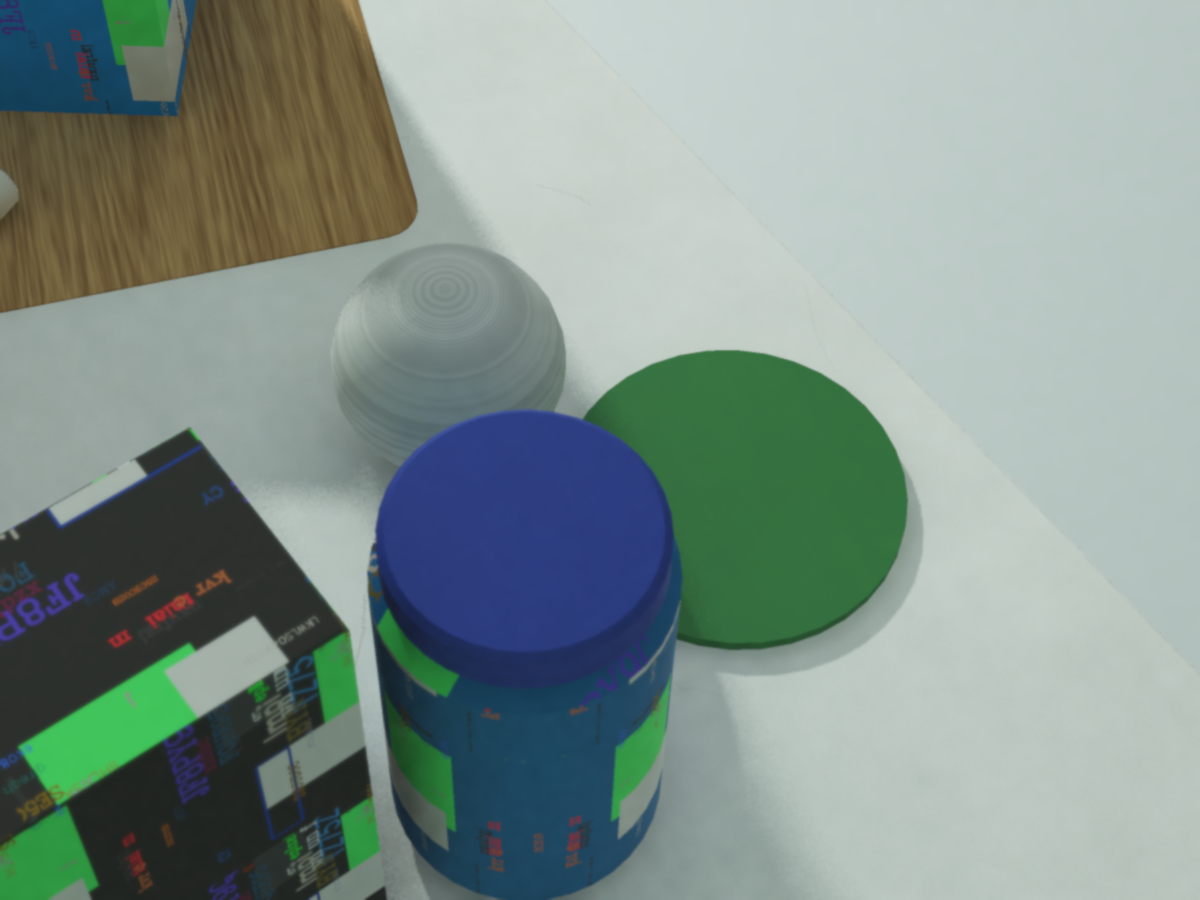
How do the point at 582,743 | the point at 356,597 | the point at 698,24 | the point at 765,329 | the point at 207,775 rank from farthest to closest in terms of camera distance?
the point at 698,24 → the point at 765,329 → the point at 356,597 → the point at 582,743 → the point at 207,775

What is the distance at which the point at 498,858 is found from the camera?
0.566 meters

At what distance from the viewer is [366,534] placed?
25.78 inches

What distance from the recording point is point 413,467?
1.678ft

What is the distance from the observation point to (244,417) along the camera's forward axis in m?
0.676

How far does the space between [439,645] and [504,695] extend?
2.0cm

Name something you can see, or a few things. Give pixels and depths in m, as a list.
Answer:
- ball [443, 346]: 0.615 m
- coaster [763, 492]: 0.661 m

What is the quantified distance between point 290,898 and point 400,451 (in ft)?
0.494

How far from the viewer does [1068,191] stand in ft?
5.973

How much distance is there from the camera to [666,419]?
67.4 centimetres

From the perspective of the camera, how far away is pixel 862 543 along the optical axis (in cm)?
65.2

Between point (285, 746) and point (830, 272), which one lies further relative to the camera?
point (830, 272)

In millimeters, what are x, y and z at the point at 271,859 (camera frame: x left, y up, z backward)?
(72, -90, -500)

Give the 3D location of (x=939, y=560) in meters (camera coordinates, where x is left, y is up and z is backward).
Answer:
(-0.097, -0.032, -0.655)

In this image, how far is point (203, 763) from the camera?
0.448 metres

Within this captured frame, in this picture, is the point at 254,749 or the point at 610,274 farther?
the point at 610,274

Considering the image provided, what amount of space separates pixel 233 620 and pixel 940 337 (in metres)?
1.338

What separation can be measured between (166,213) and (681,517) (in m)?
0.195
